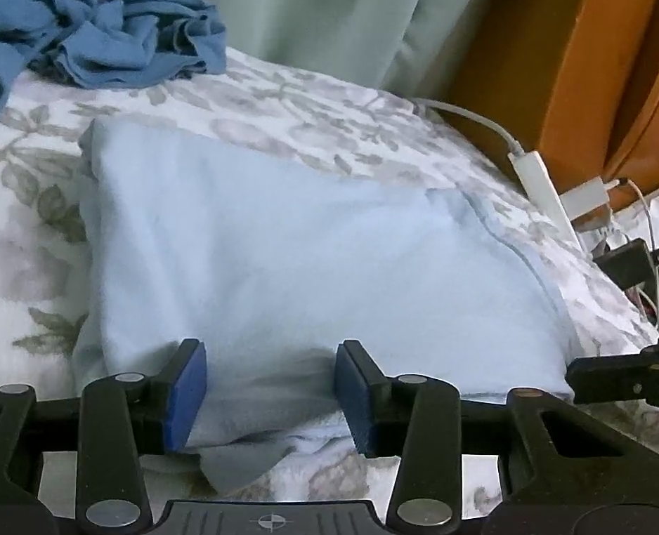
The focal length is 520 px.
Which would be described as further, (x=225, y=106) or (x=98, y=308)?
(x=225, y=106)

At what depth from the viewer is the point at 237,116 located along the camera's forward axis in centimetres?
38.9

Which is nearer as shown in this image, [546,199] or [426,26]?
[546,199]

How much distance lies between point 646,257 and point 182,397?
51.3cm

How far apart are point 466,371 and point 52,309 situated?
0.159m

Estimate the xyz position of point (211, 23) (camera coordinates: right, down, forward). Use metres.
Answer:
(-0.111, -0.236, 0.462)

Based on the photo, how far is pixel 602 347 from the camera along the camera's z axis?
315 millimetres

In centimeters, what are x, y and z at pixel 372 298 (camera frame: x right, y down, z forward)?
(1.7, 1.3, 21.1)

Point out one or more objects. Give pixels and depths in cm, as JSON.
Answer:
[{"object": "folded light blue garment", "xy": [312, 262], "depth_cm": 21.0}, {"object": "crumpled dark blue garment", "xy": [16, 17], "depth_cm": 28.5}]

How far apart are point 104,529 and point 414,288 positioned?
0.186m

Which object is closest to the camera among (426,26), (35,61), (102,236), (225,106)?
(102,236)

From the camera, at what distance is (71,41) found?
30.2cm

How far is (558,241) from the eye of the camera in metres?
0.453

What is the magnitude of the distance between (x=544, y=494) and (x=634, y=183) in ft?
2.341

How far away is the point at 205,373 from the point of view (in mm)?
141

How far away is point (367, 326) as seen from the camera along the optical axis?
0.196 meters

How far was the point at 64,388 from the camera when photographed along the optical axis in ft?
0.474

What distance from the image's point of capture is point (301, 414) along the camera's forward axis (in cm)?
15.0
